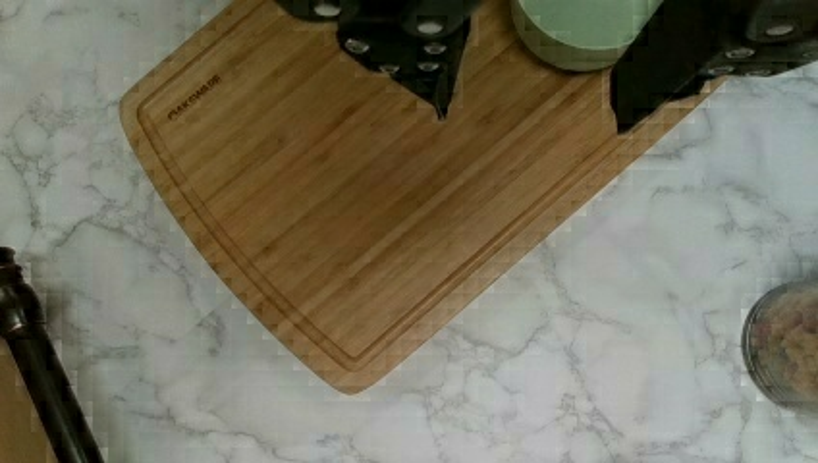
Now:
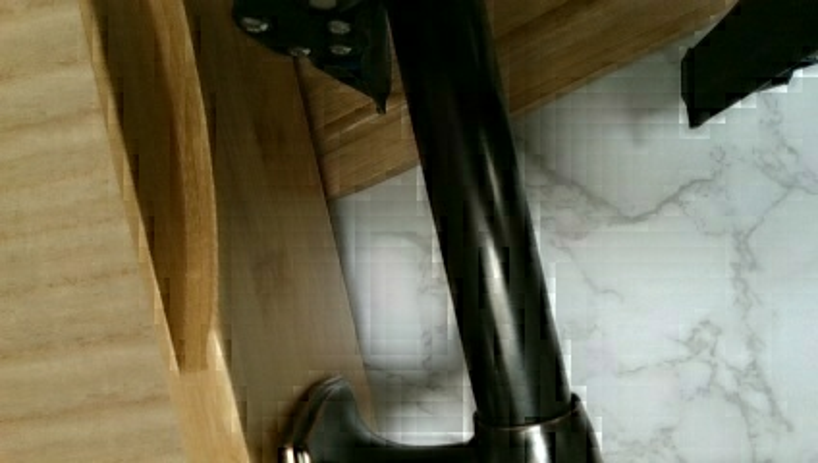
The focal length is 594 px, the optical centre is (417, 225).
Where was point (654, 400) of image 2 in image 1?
[555, 440]
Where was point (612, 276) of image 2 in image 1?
[516, 384]
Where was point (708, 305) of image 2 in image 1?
[564, 385]
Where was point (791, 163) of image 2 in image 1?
[578, 308]
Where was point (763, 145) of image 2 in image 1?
[562, 304]
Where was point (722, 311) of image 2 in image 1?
[571, 386]
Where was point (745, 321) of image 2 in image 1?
[583, 388]
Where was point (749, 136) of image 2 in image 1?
[555, 301]
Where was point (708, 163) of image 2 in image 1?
[542, 318]
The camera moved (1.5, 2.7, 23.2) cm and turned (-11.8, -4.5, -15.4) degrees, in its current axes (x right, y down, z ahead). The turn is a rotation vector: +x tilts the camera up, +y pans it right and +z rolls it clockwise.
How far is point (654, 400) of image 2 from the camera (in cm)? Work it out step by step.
Match in image 1: (555, 440)
Lens distortion: small
With the camera's turn undone = (555, 440) rotated by (11.8, 4.5, 15.4) degrees = (551, 347)
Disparity in x = 551 - 654 = -103 px
Pixels from centre = 551 - 417 = 134 px
Depth = (focal length * move right - pixels from centre * move ahead) / disparity = (594 * 1.5 - 134 * 23.2) / (-103) = (891 - 3108.8) / (-103) = -2217.8 / (-103) = 21.5 cm
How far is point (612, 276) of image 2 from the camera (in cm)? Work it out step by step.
Match in image 1: (516, 384)
Lens distortion: small
With the camera's turn undone = (516, 384) rotated by (11.8, 4.5, 15.4) degrees = (531, 287)
Disparity in x = 531 - 612 = -81 px
Pixels from centre = 531 - 417 = 114 px
Depth = (focal length * move right - pixels from centre * move ahead) / disparity = (594 * 1.5 - 114 * 23.2) / (-81) = (891 - 2644.8) / (-81) = -1753.8 / (-81) = 21.7 cm
